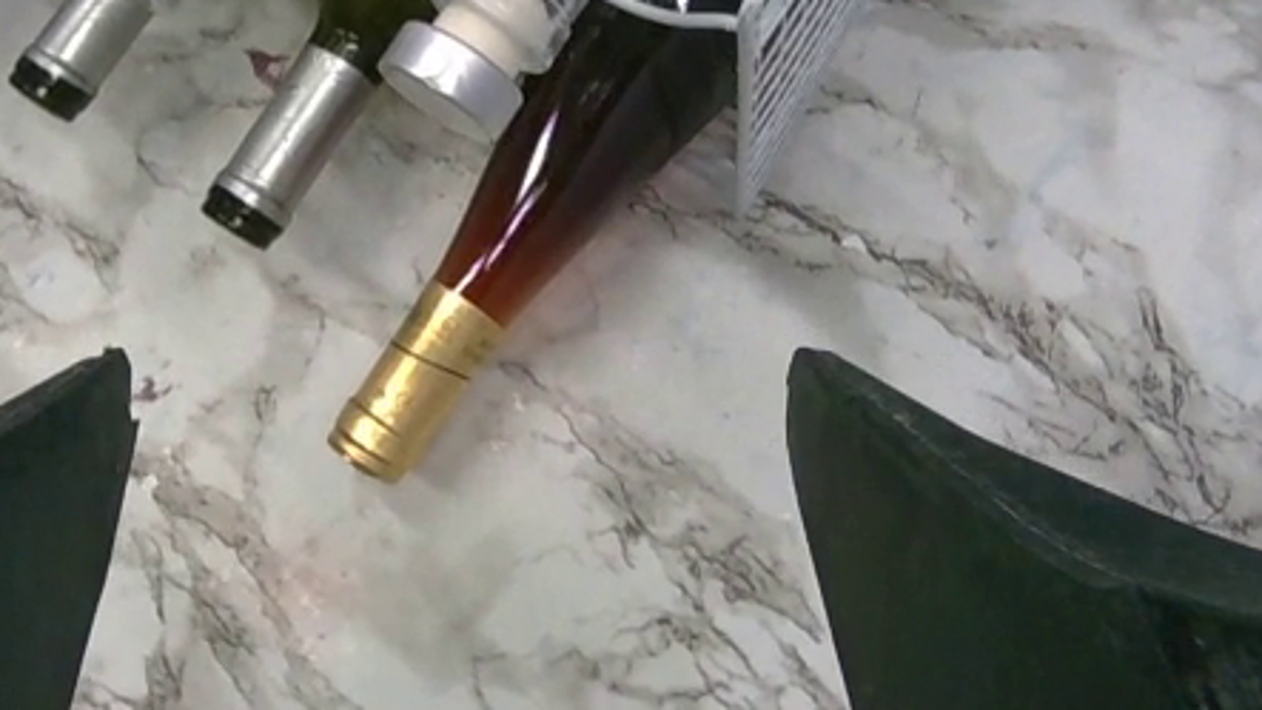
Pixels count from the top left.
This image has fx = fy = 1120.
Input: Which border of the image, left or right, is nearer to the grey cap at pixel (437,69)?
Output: left
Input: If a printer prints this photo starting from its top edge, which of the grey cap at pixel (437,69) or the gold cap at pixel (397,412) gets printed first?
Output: the grey cap
